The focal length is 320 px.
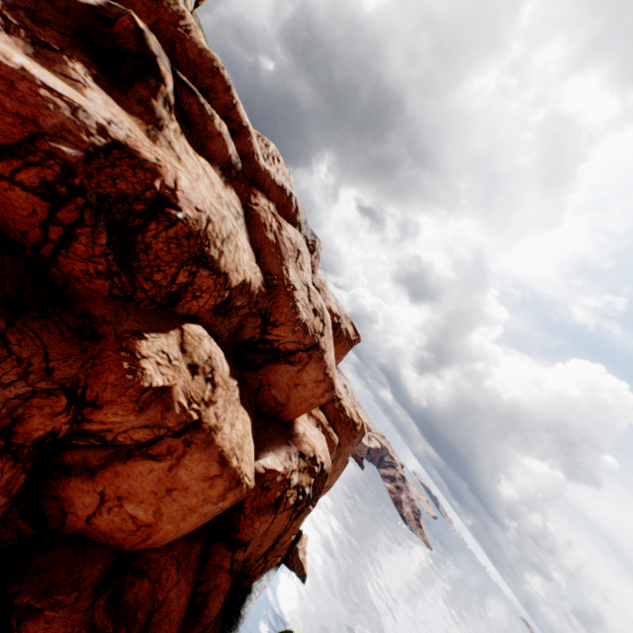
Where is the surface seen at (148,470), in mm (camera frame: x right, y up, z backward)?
(-10933, -10030, -20641)

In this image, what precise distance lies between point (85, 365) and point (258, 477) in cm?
1713

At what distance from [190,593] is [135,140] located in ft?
109

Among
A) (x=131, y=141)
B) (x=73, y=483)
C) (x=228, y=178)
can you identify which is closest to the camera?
(x=131, y=141)

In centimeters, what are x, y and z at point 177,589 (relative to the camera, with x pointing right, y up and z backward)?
(-1011, -1990, -2303)

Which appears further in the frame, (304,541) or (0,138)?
(304,541)

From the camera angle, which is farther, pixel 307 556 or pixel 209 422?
pixel 307 556

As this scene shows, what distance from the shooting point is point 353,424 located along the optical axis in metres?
54.8

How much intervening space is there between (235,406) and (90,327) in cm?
1165

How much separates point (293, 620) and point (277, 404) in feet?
91.5

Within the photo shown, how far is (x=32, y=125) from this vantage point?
50.3 ft

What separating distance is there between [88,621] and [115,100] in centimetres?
3213

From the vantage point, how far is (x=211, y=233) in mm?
20938

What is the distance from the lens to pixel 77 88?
1834cm

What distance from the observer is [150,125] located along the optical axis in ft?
72.3

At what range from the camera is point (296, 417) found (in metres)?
38.7

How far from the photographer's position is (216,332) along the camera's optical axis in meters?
26.5

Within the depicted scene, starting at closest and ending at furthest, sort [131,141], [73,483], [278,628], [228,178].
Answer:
[131,141] < [73,483] < [228,178] < [278,628]

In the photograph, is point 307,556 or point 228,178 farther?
point 307,556

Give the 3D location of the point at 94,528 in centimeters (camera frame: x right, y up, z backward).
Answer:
(-1452, -1388, -2070)

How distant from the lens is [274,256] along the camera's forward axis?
103 feet

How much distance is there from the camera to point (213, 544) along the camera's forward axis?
27750 mm

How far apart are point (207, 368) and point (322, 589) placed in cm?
4698
